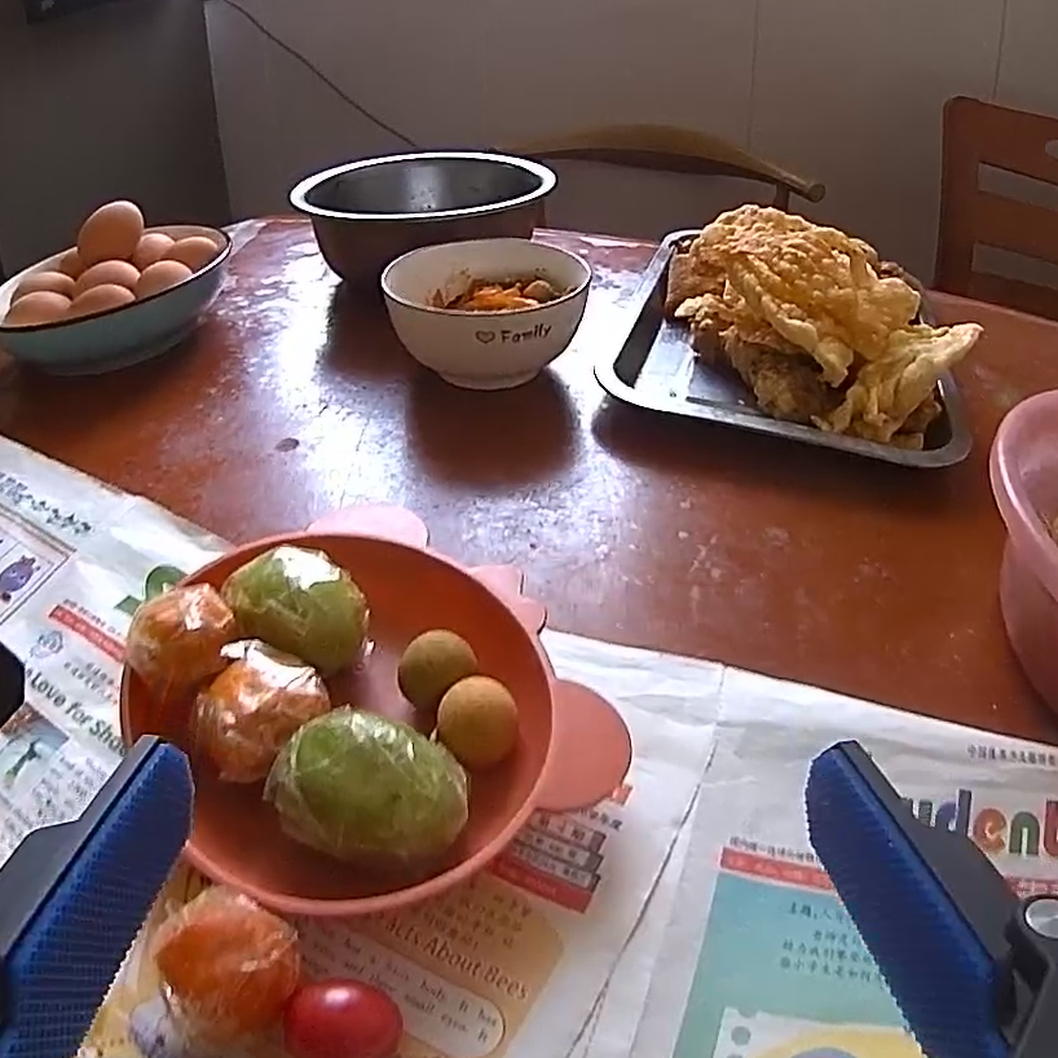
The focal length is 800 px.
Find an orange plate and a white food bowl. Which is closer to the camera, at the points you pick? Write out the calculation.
Orange plate: pixel (417, 587), depth ≈ 29.0 cm
White food bowl: pixel (475, 348), depth ≈ 39.5 cm
Depths: 29.0 < 39.5
Closer: orange plate
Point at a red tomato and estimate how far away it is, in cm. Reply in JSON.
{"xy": [345, 1026], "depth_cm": 16.4}
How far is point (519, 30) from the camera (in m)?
1.031
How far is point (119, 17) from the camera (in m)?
0.845
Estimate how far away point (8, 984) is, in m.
0.060
